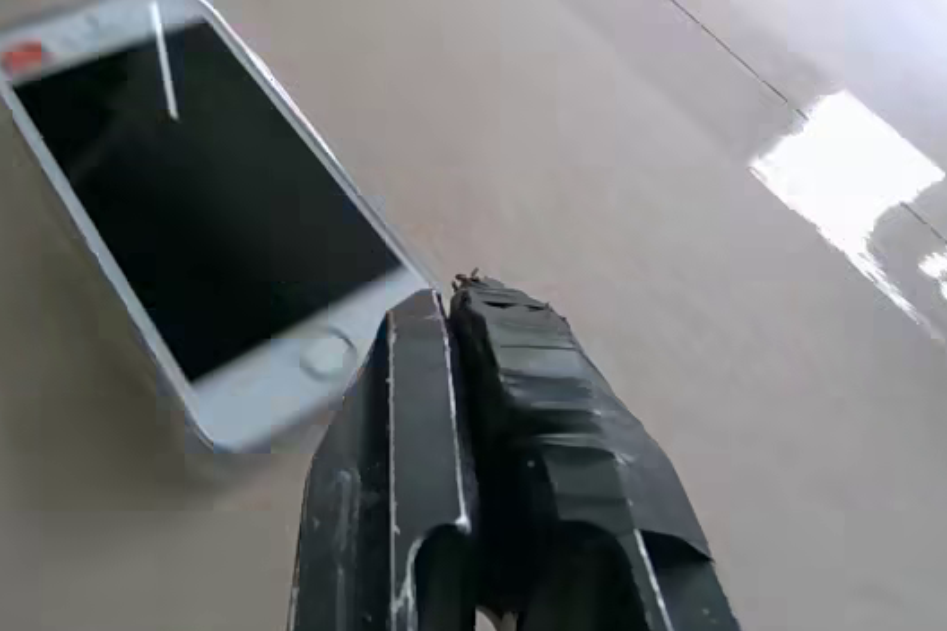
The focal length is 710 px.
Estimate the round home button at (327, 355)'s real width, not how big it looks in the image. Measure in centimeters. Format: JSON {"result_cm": 1.1}
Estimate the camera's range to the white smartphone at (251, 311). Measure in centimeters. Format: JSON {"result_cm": 15.1}
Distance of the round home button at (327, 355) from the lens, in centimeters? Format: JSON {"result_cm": 15.1}
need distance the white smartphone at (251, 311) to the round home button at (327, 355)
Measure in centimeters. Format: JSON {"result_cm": 1.9}
